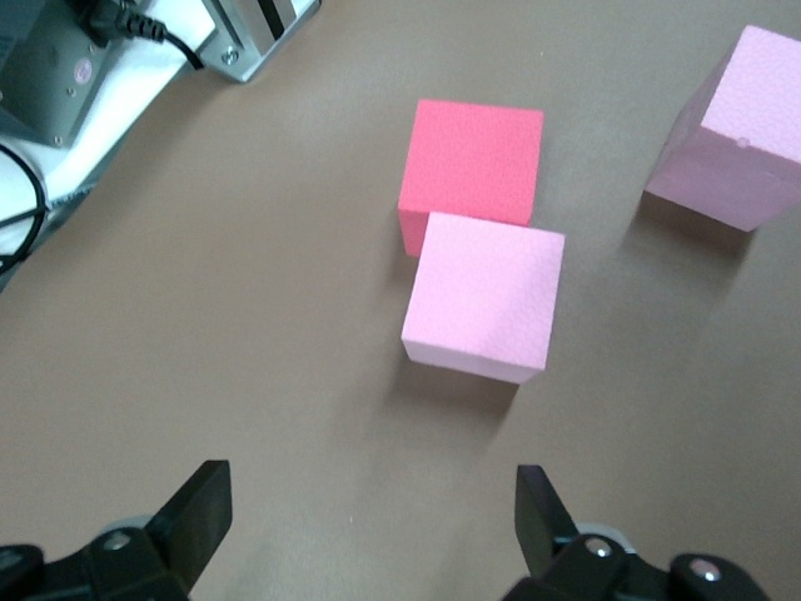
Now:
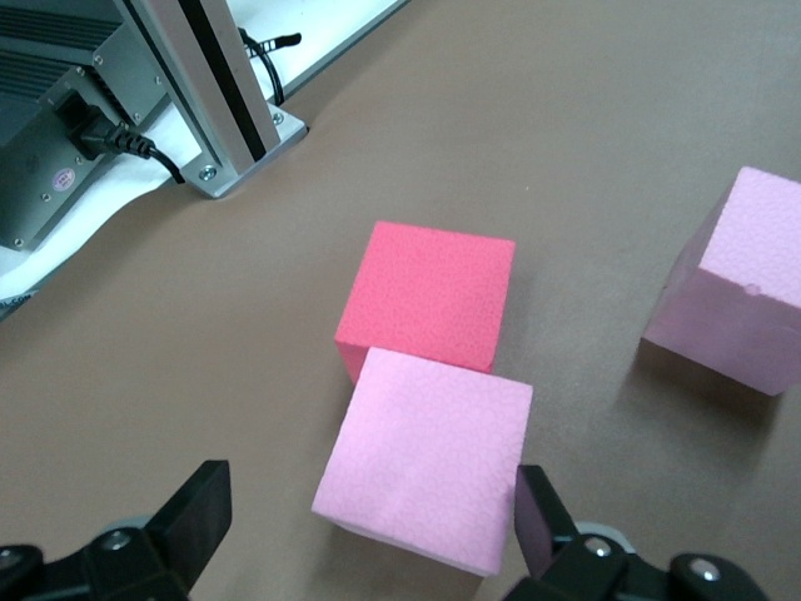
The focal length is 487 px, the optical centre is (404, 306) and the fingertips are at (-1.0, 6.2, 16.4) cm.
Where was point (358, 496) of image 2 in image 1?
[435, 326]
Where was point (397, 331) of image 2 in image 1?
[449, 197]
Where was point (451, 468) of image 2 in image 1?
[504, 300]
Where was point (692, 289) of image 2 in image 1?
[692, 145]
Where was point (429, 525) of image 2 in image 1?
[492, 341]
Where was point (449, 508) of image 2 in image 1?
[506, 329]
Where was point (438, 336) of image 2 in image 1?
[484, 199]
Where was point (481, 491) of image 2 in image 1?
[528, 315]
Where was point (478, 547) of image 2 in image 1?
[529, 353]
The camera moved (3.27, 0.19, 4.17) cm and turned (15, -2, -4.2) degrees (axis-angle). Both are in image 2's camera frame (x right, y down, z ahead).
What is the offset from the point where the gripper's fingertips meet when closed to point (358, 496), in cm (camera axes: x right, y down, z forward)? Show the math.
Match in image 1: (435, 326)
Lens distortion: small
Without the rotation = (435, 326) rotated by (-15, 2, 4.2) degrees = (448, 461)
Parallax in x = 448 - 358 = 90 px
Pixels from centre = 448 - 404 = 44 px
Depth = (focal length * move right - pixels from centre * move ahead) / parallax = (487 * 3.27 - 44 * 4.17) / 90 = (1592.49 - 183.48) / 90 = 1409.01 / 90 = 15.7 cm
Right of the camera = (x - centre x) * depth / focal length = (358 - 404) * 15.7 / 487 = -1.5 cm
Down from the camera = (y - centre y) * depth / focal length = (496 - 306) * 15.7 / 487 = 6.1 cm
Offset = (right, down, depth) - fingertips = (-1.5, 6.1, 15.7) - (-1.0, 6.2, 16.4) = (-0.5, -0.1, -0.7) cm
Is that point where the fingertips would close? yes
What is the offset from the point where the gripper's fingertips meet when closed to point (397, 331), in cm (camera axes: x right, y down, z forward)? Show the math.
Match in image 1: (449, 197)
Lens distortion: small
Without the rotation = (449, 197) rotated by (-15, 2, 4.2) degrees = (468, 330)
Parallax in x = 468 - 397 = 71 px
Pixels from centre = 468 - 404 = 64 px
Depth = (focal length * move right - pixels from centre * move ahead) / parallax = (487 * 3.27 - 64 * 4.17) / 71 = (1592.49 - 266.88) / 71 = 1325.61 / 71 = 18.7 cm
Right of the camera = (x - centre x) * depth / focal length = (397 - 404) * 18.7 / 487 = -0.3 cm
Down from the camera = (y - centre y) * depth / focal length = (331 - 306) * 18.7 / 487 = 1.0 cm
Offset = (right, down, depth) - fingertips = (-0.3, 1.0, 18.7) - (-1.0, 6.2, 16.4) = (0.7, -5.2, 2.3) cm
Is that point where the fingertips would close? no
